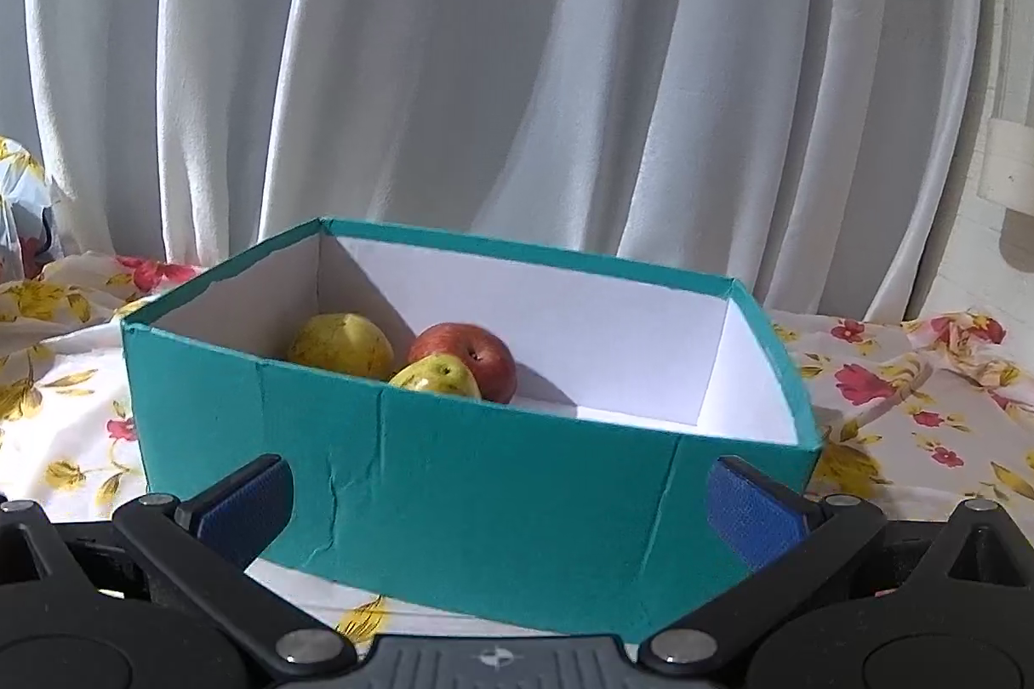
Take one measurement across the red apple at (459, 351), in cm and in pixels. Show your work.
Real size ≈ 6.5 cm
Edge pixels: (421, 333), (516, 379)
Apparent size = √((516 − 421)² + (379 − 333)²) = 106 px
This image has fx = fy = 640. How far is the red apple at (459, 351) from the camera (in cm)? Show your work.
Depth = focal length × real size / apparent size = 640 × 6.5 / 106 = 39.2 cm
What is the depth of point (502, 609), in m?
0.246
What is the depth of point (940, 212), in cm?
59.8
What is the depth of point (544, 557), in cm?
23.1
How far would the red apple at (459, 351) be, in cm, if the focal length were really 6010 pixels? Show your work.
Depth = focal length × real size / apparent size = 6010 × 6.5 / 106 = 368.5 cm
